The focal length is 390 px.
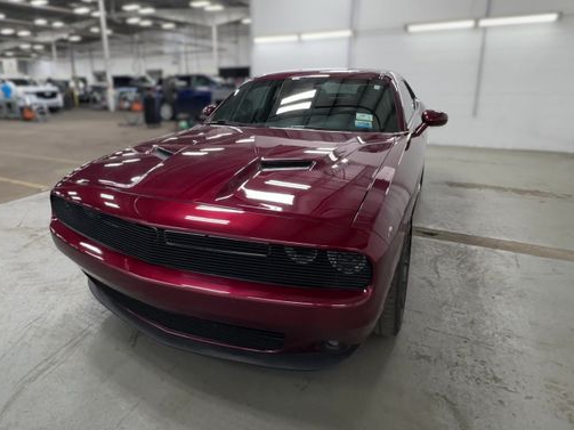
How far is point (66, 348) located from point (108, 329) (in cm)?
20

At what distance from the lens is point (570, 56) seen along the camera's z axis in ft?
22.9

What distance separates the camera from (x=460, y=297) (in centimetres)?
229

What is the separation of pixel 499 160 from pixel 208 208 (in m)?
6.52

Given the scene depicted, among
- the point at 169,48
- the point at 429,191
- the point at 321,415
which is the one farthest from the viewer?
the point at 169,48

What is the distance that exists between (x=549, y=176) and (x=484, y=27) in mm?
3395

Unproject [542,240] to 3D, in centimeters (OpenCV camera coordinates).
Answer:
(195, 19, 318)

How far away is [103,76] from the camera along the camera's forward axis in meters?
29.3

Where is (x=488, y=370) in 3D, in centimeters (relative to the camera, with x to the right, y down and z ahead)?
(83, 65, 171)

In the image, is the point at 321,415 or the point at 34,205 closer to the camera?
the point at 321,415

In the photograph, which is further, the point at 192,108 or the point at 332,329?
the point at 192,108

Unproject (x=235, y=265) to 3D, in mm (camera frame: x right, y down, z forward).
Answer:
(-166, 160, 1214)

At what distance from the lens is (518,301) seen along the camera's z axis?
2.27 meters

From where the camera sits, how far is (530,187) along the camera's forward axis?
15.9ft

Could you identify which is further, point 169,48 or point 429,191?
point 169,48

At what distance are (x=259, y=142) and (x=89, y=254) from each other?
935 mm

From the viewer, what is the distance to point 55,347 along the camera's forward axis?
1701 mm

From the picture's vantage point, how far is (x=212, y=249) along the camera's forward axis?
1.22 metres

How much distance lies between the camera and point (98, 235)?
1.50 metres

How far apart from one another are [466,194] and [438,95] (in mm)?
4221

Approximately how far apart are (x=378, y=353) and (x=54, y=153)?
6.95 metres

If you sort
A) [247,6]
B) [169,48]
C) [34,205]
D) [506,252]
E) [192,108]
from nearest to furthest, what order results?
[506,252]
[34,205]
[192,108]
[247,6]
[169,48]

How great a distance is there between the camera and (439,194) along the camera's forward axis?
174 inches
